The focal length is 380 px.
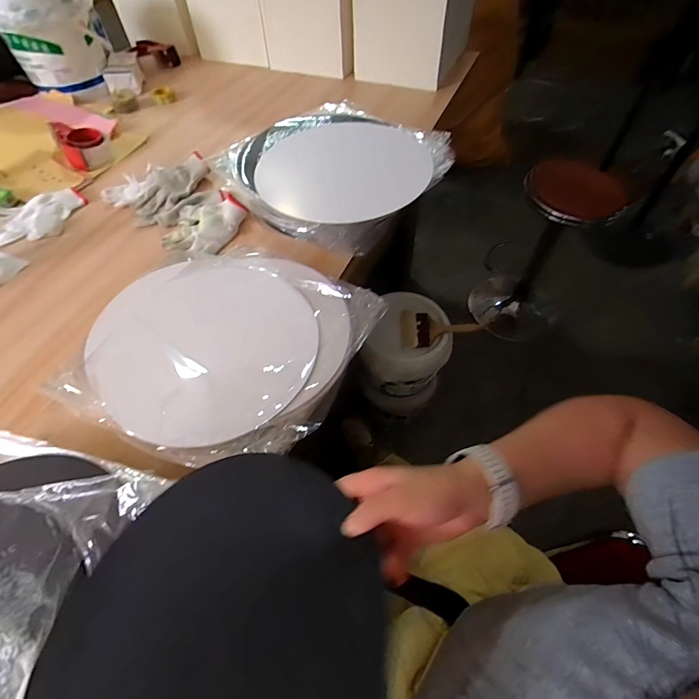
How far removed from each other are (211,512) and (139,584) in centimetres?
10.7

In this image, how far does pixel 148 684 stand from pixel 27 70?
1457 mm

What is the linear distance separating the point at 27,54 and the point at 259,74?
2.021ft

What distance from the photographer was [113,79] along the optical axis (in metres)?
1.110

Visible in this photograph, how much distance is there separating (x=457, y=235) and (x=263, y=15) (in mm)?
1031

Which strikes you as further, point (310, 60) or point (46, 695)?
point (310, 60)

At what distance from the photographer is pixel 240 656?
46.7cm

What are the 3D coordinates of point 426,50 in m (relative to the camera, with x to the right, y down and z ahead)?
(0.216, -0.840, 1.067)

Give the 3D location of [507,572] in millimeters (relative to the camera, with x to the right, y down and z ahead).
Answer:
(194, 273, 466)

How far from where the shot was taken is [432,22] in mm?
1015

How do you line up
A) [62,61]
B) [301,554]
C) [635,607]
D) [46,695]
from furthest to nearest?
[62,61] > [301,554] > [46,695] > [635,607]

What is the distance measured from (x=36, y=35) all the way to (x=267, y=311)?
1.107 m

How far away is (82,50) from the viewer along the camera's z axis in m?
1.062

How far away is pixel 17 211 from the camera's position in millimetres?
799

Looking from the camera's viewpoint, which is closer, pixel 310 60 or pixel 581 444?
pixel 581 444

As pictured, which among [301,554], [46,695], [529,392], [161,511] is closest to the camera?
[46,695]

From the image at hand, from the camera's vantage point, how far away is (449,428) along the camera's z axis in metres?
1.522

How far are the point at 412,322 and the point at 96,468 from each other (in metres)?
0.783

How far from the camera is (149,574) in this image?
459 millimetres

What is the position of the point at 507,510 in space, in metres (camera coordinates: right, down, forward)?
(0.125, 0.127, 0.301)

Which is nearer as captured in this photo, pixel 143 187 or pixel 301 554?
pixel 301 554

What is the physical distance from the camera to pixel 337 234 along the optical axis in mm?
610

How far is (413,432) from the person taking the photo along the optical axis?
60.69 inches
